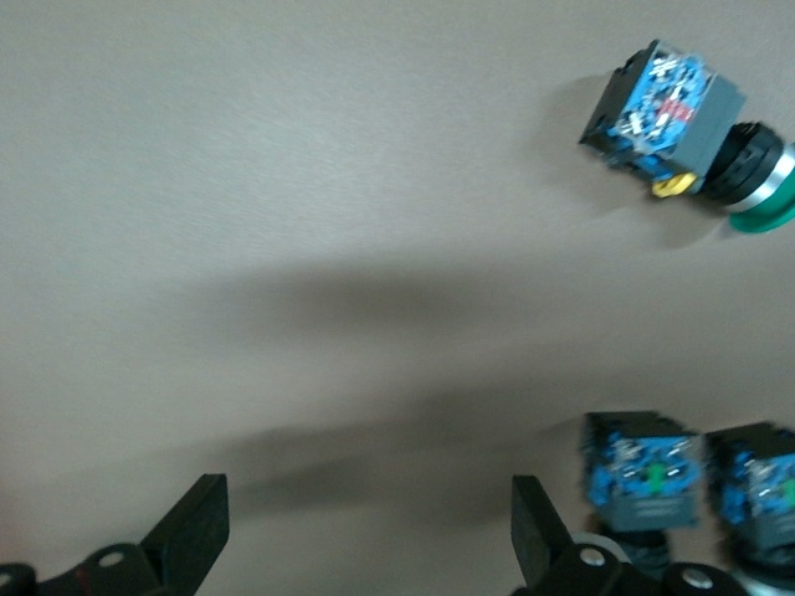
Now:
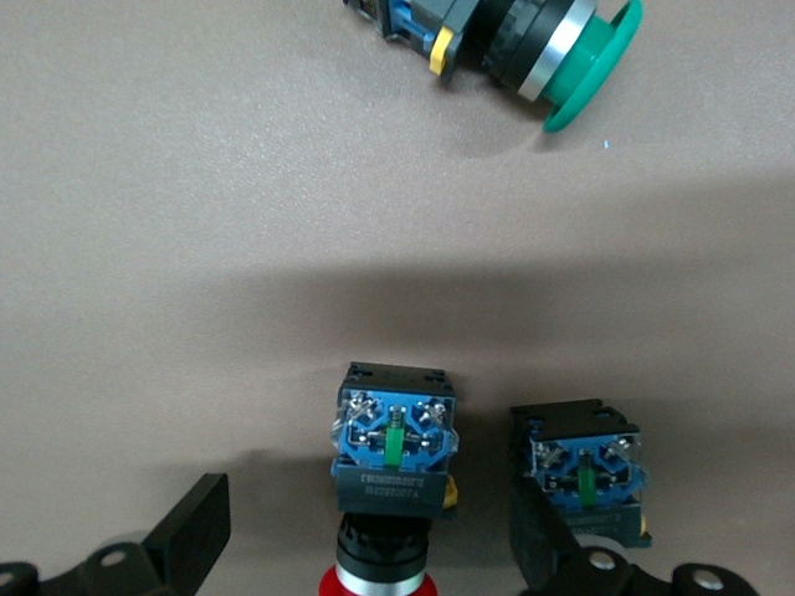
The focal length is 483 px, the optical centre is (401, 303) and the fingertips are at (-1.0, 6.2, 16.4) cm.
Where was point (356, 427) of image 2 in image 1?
[628, 466]
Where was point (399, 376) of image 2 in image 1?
[644, 423]
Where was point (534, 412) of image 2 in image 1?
[731, 436]
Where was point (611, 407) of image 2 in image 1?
[785, 427]
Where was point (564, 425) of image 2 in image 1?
[767, 445]
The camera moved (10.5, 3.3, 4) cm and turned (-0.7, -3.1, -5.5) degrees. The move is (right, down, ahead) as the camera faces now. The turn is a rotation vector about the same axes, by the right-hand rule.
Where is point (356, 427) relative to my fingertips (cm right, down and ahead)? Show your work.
Same point in image 1: (628, 466)
Lens distortion: small
With the camera's turn undone = (628, 466) rotated by (0.7, 3.1, 5.5) degrees = (643, 486)
Shift in x = 643 - 356 = 287 px
Pixels from centre = 643 - 401 = 242 px
Depth = (focal length · move right - pixels from centre · move ahead) / shift = (483 · 10.5 - 242 · 4) / 287 = (5071.5 - 968) / 287 = 4103.5 / 287 = 14.3 cm
Right of the camera = (x - centre x) · depth / focal length = (356 - 401) · 14.3 / 483 = -1.3 cm
Down from the camera = (y - centre y) · depth / focal length = (427 - 303) · 14.3 / 483 = 3.7 cm
Offset = (right, down, depth) - fingertips = (-1.3, 3.7, 14.3) - (-1.0, 6.2, 16.4) = (-0.3, -2.5, -2.1) cm
Between the fingers? no
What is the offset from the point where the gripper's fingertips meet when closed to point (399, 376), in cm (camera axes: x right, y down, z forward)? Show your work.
Same point in image 1: (644, 423)
Lens distortion: small
With the camera's turn undone = (644, 423) rotated by (0.7, 3.1, 5.5) degrees = (664, 445)
Shift in x = 664 - 399 = 265 px
Pixels from centre = 664 - 401 = 263 px
Depth = (focal length · move right - pixels from centre · move ahead) / shift = (483 · 10.5 - 263 · 4) / 265 = (5071.5 - 1052) / 265 = 4019.5 / 265 = 15.2 cm
Right of the camera = (x - centre x) · depth / focal length = (399 - 401) · 15.2 / 483 = -0.1 cm
Down from the camera = (y - centre y) · depth / focal length = (376 - 303) · 15.2 / 483 = 2.3 cm
Offset = (right, down, depth) - fingertips = (-0.1, 2.3, 15.2) - (-1.0, 6.2, 16.4) = (0.9, -3.9, -1.2) cm
Between the fingers? no
